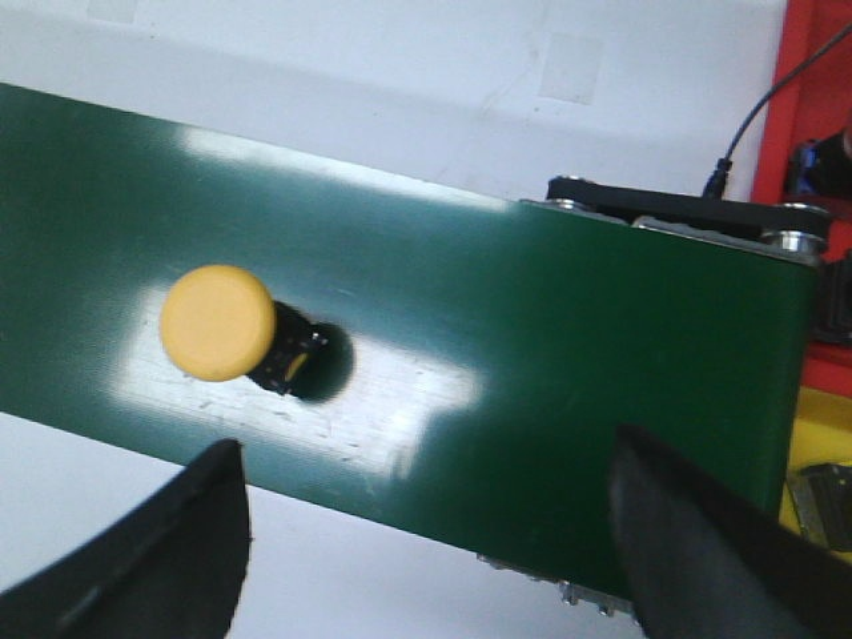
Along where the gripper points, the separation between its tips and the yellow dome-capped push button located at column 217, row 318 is 0.047 m.
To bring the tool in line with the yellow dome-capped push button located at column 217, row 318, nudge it left.
